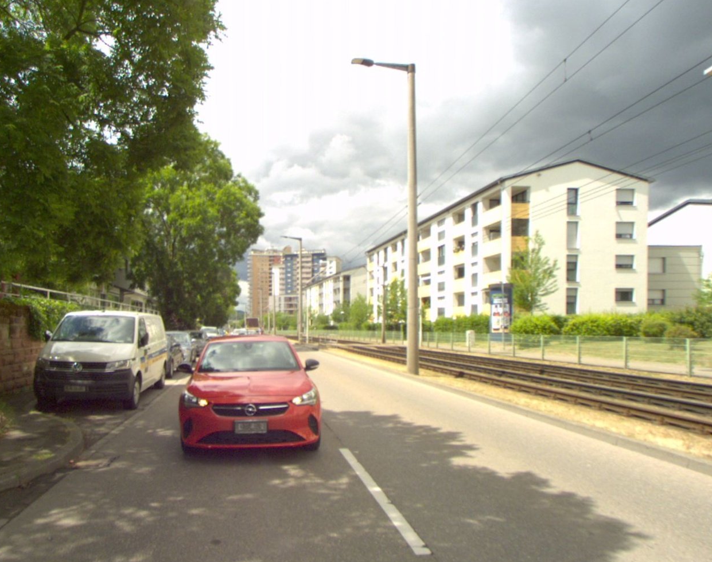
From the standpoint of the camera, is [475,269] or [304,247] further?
[475,269]

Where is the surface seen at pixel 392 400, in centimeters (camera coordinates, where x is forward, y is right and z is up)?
(1136, 63, -258)

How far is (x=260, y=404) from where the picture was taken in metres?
5.65

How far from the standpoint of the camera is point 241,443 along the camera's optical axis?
5431mm

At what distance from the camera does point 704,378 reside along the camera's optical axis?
55.3ft

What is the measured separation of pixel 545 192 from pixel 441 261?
47.8 ft

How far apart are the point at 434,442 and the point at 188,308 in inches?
1167

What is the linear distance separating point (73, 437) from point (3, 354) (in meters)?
3.82

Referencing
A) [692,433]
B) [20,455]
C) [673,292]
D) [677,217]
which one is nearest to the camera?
[20,455]

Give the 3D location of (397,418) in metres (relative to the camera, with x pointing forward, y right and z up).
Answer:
(9.26, 0.62, -2.43)

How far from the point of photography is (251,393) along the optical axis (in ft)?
19.6

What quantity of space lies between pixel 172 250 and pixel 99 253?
2932cm

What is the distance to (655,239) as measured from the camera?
5691 cm

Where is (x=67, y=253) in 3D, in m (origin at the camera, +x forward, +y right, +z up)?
(7.41, -4.48, 0.44)

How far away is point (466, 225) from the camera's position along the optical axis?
5385 cm

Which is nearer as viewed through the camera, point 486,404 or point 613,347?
point 486,404

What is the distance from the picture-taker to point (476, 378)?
16.6 meters

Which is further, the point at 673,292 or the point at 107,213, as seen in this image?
the point at 673,292

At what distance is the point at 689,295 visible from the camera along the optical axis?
51.0 m

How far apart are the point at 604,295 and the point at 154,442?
46513 millimetres

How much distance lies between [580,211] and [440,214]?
50.3ft

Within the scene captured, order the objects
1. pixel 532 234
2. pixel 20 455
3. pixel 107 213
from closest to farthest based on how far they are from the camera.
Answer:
pixel 20 455 < pixel 107 213 < pixel 532 234

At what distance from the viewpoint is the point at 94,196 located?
540 cm
